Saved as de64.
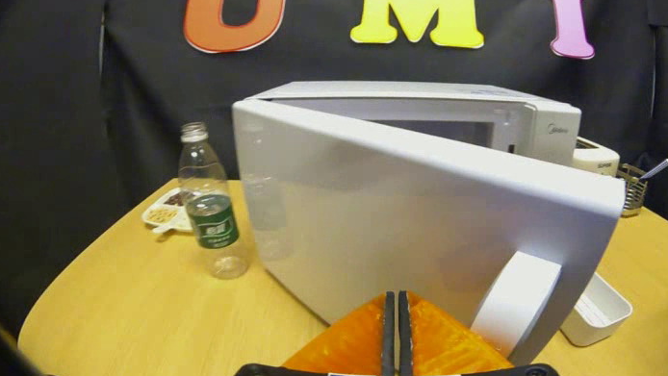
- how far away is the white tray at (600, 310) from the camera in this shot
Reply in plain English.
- Its depth is about 23.1 centimeters.
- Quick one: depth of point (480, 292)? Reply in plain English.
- About 12.8 centimeters from the camera.
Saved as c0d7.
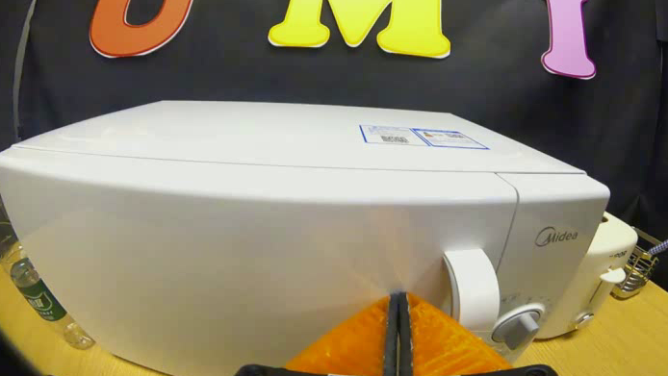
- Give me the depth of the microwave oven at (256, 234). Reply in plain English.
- That's 12.2 centimeters.
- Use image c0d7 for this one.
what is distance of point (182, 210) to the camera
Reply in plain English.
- Maybe 11.8 centimeters.
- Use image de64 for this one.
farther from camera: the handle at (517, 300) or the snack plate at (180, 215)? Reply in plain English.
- The snack plate is deeper.
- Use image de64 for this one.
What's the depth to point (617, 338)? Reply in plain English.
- The depth is 19.0 centimeters.
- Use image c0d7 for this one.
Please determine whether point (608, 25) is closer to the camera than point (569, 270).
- no
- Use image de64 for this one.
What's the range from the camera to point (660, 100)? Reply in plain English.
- Around 50.6 centimeters.
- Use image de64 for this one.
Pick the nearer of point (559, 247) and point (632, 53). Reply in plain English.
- Point (559, 247) is nearer.
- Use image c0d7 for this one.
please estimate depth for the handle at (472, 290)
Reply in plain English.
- Around 11.1 centimeters.
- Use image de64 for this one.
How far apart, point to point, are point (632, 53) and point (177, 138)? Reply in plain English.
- ~137.6 centimeters
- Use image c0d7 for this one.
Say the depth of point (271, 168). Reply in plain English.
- Looks like 13.0 centimeters.
